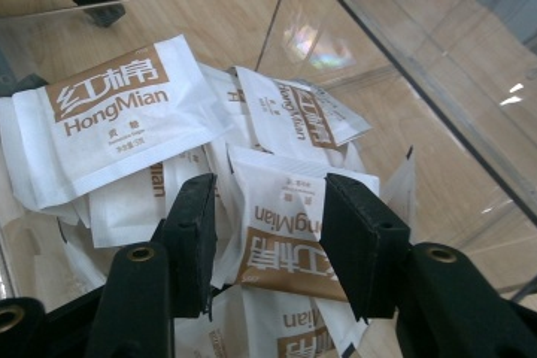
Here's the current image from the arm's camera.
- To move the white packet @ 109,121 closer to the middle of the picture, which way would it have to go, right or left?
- right
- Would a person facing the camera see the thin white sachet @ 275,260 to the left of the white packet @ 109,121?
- yes
